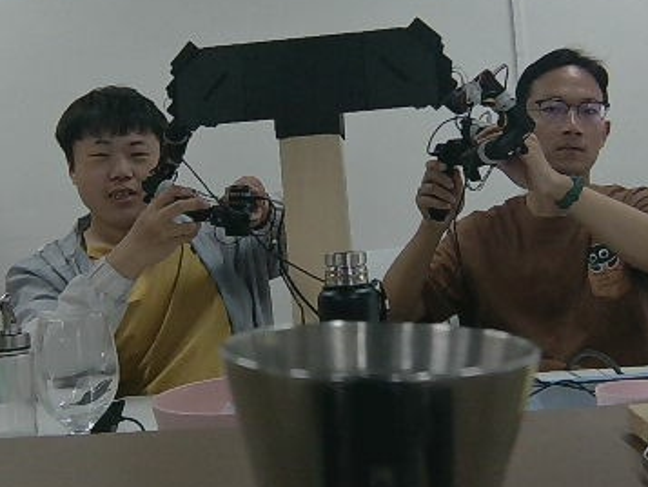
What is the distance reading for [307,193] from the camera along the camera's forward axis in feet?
4.200

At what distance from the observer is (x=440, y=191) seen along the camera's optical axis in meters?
1.399

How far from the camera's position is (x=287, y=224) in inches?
50.51

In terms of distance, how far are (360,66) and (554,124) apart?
0.479 meters

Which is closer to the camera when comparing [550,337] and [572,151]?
[572,151]

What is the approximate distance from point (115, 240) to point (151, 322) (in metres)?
0.176

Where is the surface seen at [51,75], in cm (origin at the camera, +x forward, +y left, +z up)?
(266.3, 87.1, 53.7)

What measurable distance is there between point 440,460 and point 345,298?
771 millimetres

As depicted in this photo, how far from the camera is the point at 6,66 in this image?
2673 mm

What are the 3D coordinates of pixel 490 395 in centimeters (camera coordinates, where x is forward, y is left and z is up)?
(19.1, -3.7, -3.4)

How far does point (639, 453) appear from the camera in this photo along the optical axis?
1.772 feet

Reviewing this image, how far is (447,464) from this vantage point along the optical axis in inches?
7.48

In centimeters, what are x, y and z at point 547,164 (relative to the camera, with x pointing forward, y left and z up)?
(144.4, -38.0, 13.5)

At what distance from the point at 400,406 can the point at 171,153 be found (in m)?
1.315

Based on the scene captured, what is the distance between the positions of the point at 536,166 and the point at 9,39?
191.9 cm

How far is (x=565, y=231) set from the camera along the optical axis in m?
1.684

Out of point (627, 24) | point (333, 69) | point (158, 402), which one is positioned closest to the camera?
point (158, 402)

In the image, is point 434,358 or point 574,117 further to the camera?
point 574,117

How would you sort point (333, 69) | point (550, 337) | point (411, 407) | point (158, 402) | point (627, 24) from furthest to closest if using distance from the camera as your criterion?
point (627, 24)
point (550, 337)
point (333, 69)
point (158, 402)
point (411, 407)

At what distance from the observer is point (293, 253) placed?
50.39 inches

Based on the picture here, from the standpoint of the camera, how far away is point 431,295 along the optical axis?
71.21 inches

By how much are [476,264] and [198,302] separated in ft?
1.893

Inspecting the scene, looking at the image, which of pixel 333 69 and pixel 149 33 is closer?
pixel 333 69
